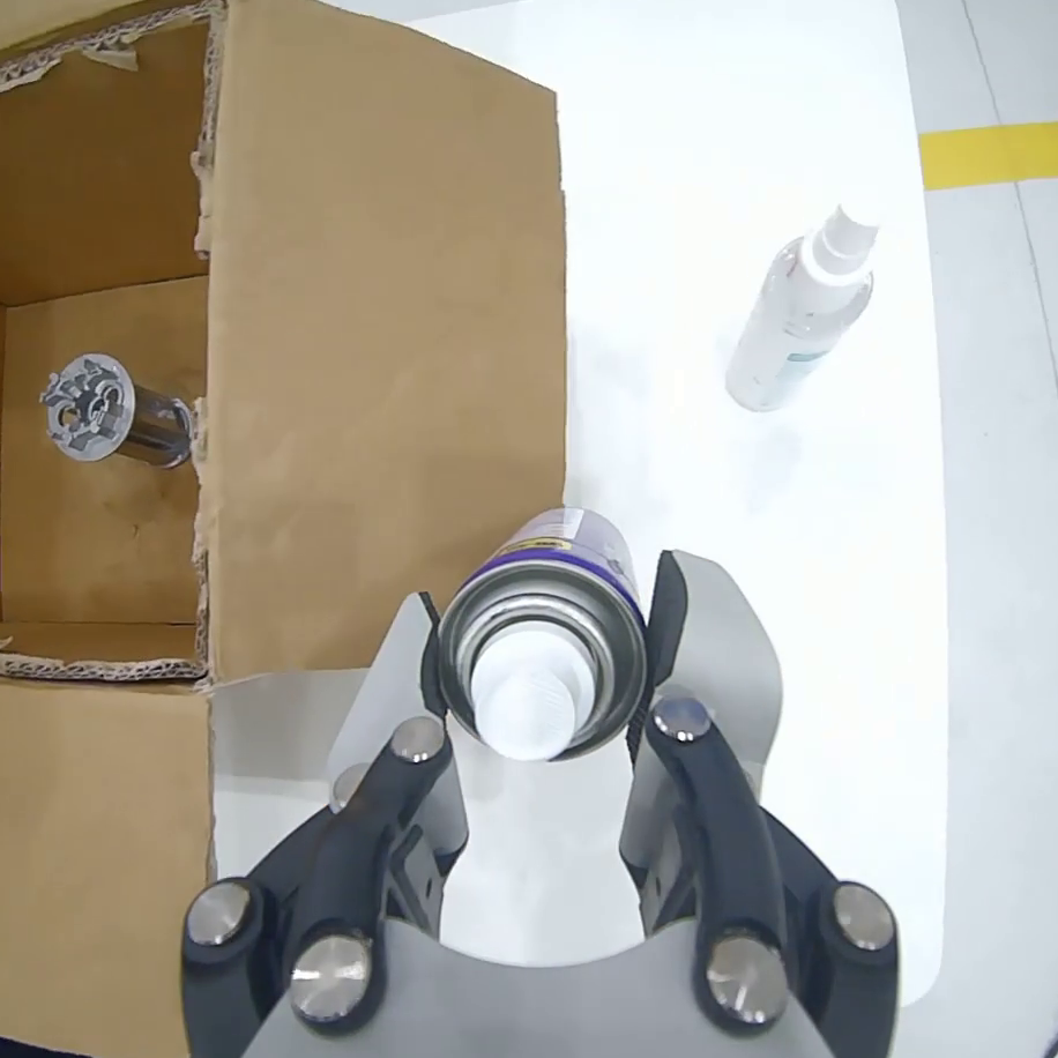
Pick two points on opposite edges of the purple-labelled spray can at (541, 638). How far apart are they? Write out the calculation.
True span ≈ 3.9 cm
Endpoints: (438, 664), (643, 614)
Span in pixels = √((643 − 438)² + (664 − 614)²) = 211 px
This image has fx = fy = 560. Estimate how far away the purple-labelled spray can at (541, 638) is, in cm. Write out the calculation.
Distance = focal length × true span ÷ span in pixels = 560 × 3.9 ÷ 211 = 10.4 cm
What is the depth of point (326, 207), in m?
0.182
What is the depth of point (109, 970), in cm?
16.6
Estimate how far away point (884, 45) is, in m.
0.292
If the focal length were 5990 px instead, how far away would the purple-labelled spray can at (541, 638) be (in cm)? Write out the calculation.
Distance = focal length × true span ÷ span in pixels = 5990 × 3.9 ÷ 211 = 110.7 cm
